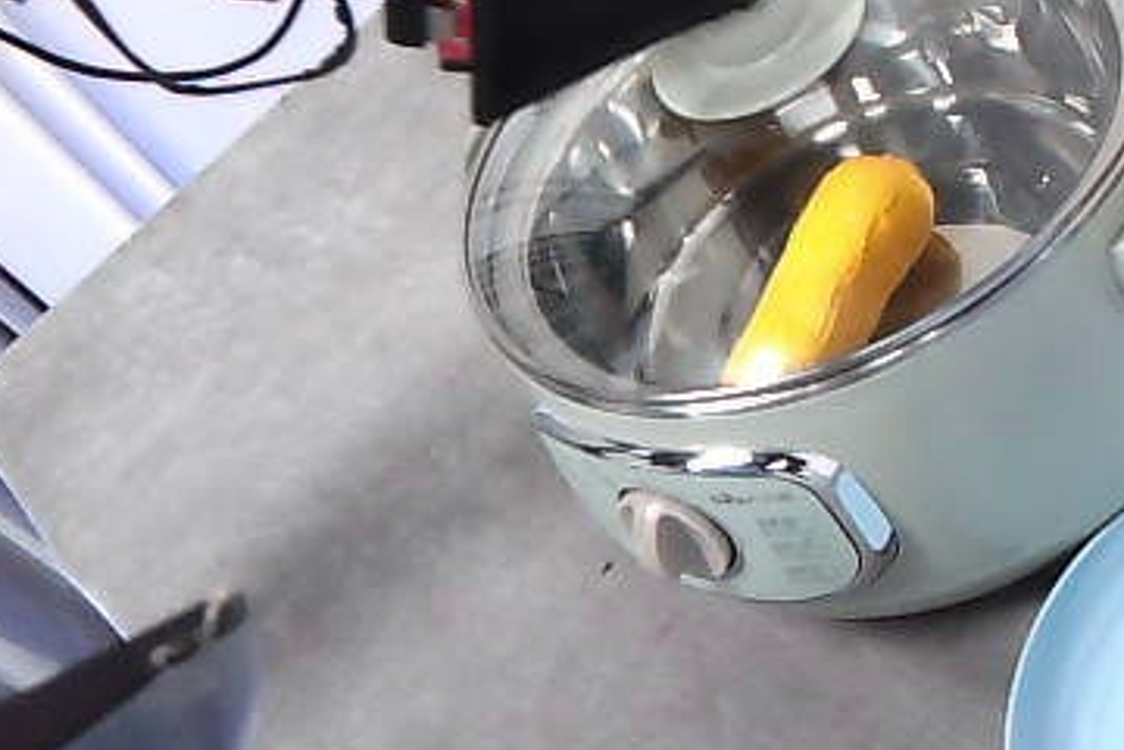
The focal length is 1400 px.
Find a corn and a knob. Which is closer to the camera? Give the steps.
Corn: at (860, 235), depth ≈ 46.2 cm
Knob: at (672, 535), depth ≈ 40.0 cm
Compare the depths: 40.0 < 46.2
Closer: knob
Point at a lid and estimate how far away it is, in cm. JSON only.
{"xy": [956, 17], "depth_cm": 47.3}
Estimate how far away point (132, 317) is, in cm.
80.2
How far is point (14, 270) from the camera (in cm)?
146.0
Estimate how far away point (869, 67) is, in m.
0.487
